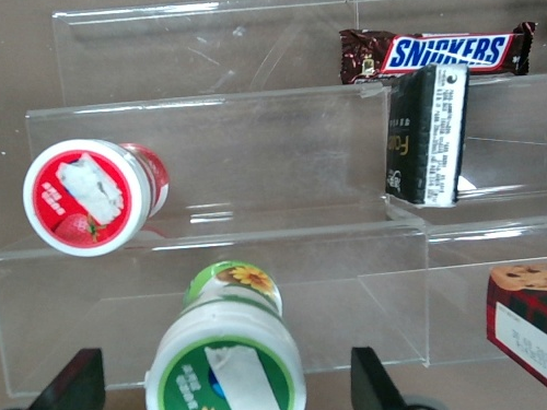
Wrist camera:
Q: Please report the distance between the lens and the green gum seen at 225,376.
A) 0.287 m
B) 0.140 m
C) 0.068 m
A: B
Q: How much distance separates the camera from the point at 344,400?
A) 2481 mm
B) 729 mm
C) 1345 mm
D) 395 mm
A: D
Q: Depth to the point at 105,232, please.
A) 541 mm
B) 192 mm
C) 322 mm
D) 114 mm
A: B
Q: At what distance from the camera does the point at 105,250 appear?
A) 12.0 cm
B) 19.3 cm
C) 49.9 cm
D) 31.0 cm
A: B
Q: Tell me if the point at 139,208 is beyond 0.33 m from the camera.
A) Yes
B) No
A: B
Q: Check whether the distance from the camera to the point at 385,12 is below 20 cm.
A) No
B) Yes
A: A
